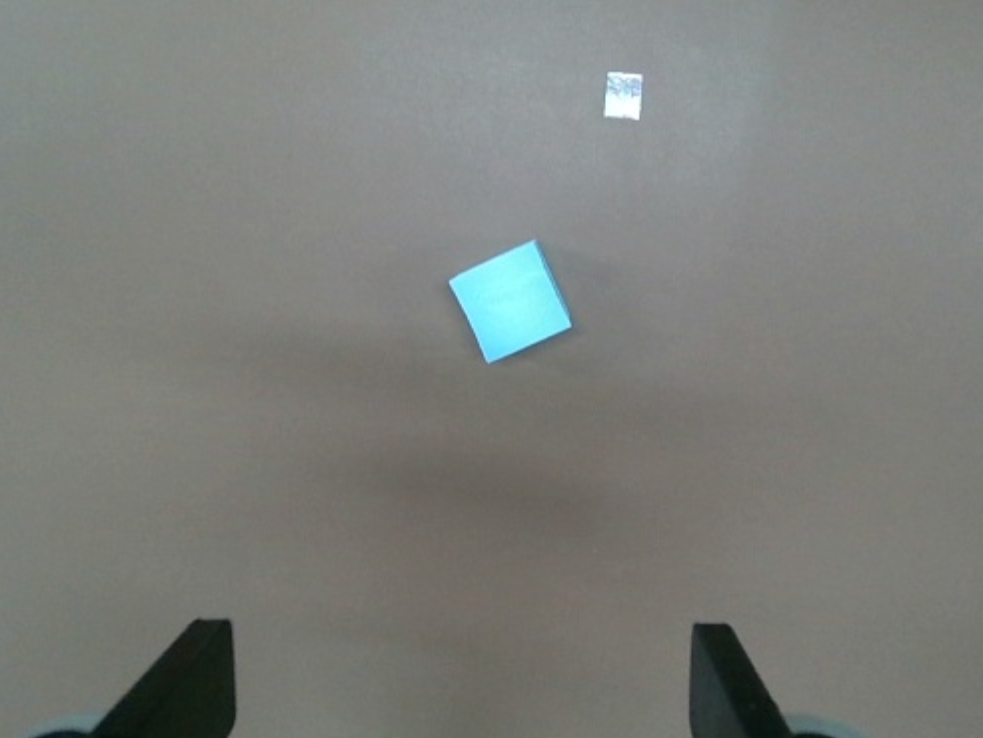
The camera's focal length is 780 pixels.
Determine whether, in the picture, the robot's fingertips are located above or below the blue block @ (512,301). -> Below.
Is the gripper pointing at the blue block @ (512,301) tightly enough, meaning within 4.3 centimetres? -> Nope.
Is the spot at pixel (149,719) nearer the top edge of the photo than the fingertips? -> Nope.
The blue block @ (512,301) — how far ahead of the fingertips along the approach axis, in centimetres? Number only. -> 35
